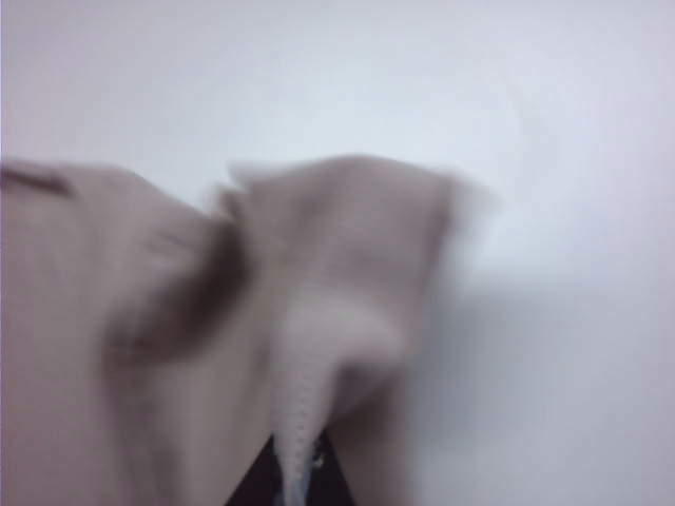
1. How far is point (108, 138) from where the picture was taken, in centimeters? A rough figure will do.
21 centimeters
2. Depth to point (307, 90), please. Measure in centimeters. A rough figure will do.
17 centimeters
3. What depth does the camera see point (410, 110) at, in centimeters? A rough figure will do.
16 centimeters
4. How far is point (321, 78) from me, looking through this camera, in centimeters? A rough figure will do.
17 centimeters
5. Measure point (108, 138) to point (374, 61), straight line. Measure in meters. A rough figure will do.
0.12 meters
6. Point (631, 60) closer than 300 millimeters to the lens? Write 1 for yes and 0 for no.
1
